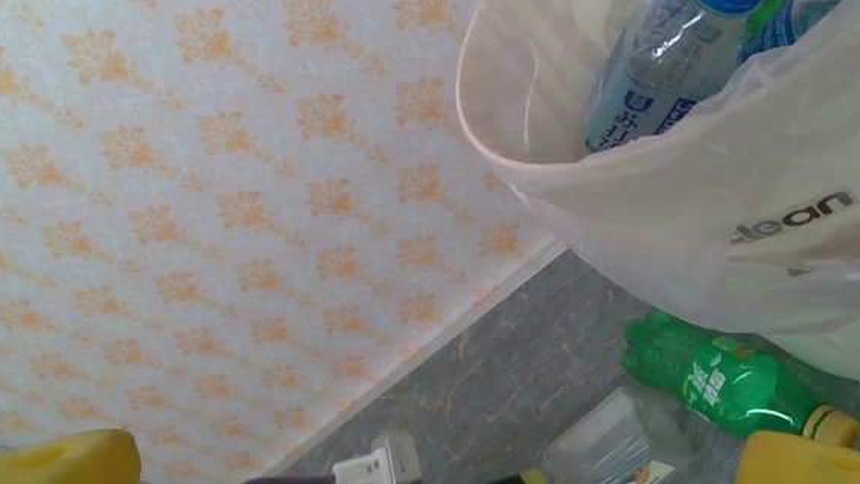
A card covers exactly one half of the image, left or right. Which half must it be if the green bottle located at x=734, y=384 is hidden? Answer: Right
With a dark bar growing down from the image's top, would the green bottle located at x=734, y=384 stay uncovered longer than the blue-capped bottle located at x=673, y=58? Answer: Yes
